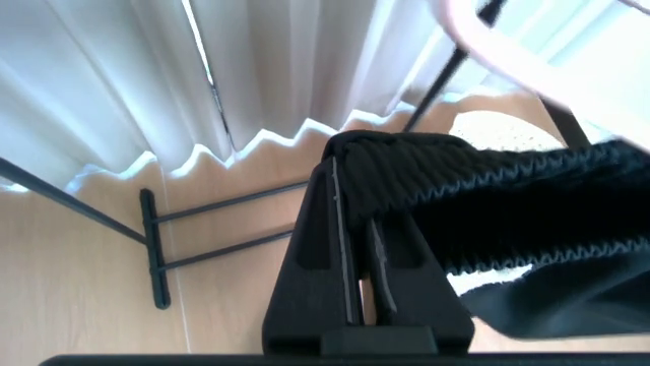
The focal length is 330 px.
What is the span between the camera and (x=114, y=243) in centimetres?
110.7

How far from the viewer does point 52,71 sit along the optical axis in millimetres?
674

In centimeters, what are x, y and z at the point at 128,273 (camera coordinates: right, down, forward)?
(-64.0, 30.9, 107.5)

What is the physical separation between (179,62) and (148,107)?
0.560ft

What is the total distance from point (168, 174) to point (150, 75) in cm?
51.4

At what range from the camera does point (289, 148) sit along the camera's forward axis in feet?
4.285

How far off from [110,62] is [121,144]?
0.355 meters

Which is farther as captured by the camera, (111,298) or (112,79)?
(111,298)

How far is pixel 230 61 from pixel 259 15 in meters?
0.142

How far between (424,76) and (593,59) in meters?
0.595

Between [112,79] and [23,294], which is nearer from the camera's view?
[112,79]

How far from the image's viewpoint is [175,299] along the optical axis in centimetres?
106.2

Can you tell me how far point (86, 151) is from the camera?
95.8cm

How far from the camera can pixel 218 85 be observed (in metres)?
0.875

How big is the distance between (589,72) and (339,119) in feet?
2.971

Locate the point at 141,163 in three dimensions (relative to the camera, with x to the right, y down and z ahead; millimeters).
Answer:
(-641, -61, 1161)

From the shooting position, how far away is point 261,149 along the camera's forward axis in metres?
1.289

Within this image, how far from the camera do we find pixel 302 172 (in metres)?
1.286

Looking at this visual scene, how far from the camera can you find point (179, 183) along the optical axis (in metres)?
1.206

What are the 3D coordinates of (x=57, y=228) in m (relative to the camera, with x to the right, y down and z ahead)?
(-0.902, 0.164, 1.107)
